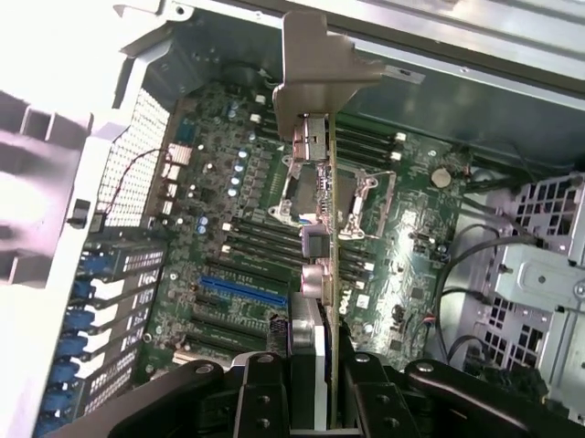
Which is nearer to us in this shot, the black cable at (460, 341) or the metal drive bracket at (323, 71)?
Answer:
The metal drive bracket
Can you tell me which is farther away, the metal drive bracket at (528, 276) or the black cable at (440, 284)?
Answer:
The black cable
